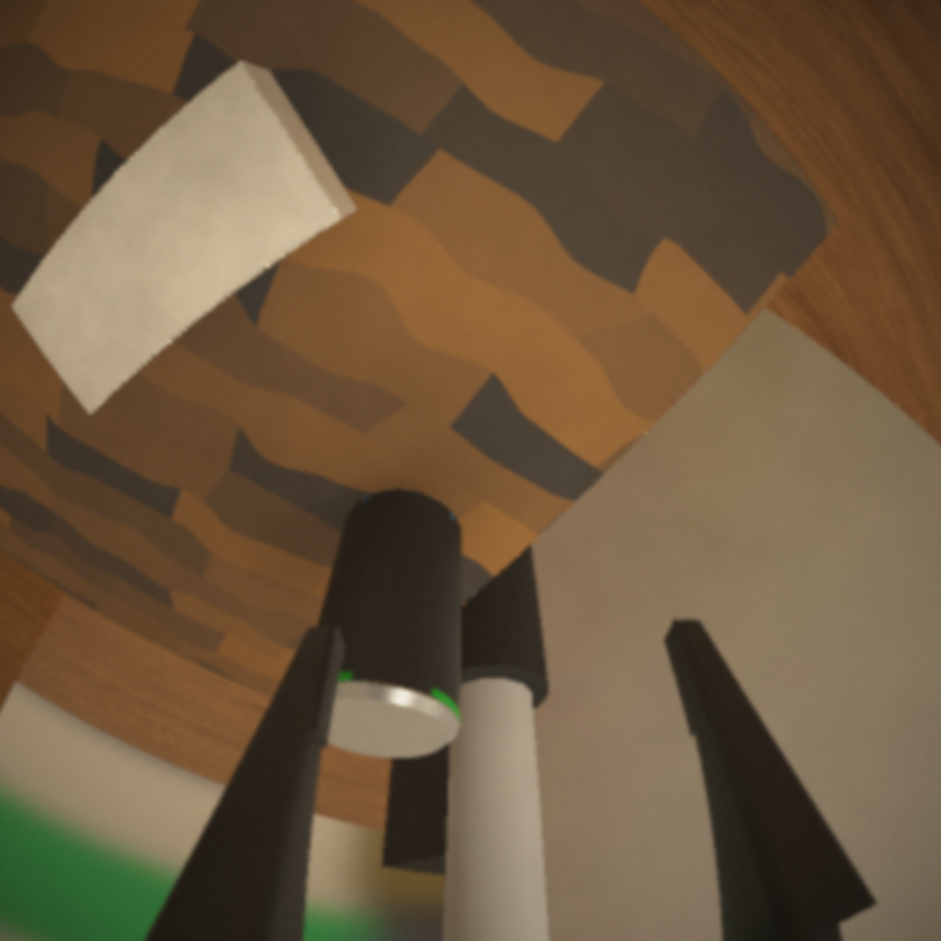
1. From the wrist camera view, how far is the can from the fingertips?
0.092 m
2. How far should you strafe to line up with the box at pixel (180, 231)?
Left by 0.118 m
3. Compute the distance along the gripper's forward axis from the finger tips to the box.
0.115 m
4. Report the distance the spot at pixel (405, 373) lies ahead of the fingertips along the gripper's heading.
0.143 m
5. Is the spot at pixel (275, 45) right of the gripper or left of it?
Left
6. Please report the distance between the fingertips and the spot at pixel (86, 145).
0.265 m
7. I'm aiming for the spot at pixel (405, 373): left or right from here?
Left
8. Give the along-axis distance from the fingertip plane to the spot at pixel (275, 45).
0.145 m
